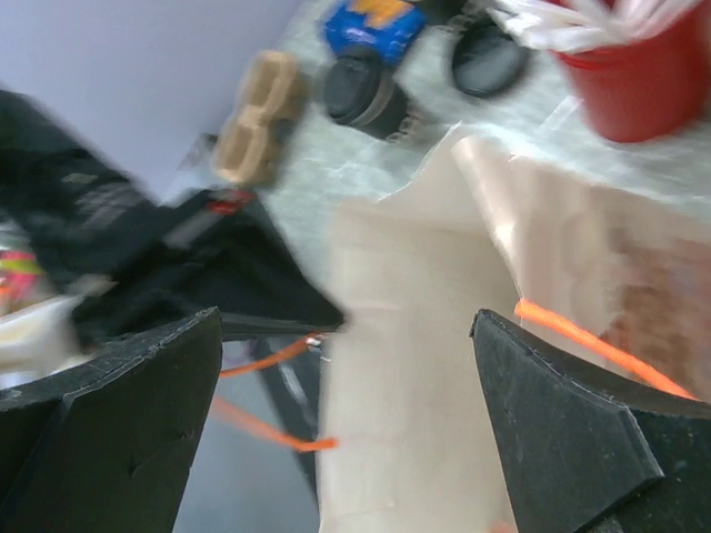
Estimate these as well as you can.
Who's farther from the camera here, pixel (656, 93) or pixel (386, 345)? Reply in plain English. The more distant is pixel (656, 93).
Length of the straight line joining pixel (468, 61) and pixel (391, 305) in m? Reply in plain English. Around 0.375 m, point to point.
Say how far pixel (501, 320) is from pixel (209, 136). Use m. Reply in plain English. Estimated: 0.860 m.
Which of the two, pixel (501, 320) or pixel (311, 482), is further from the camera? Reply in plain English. Pixel (311, 482) lies farther out.
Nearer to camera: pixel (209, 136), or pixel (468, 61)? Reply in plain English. Closer: pixel (468, 61)
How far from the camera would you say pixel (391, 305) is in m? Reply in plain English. Roughly 0.271 m.
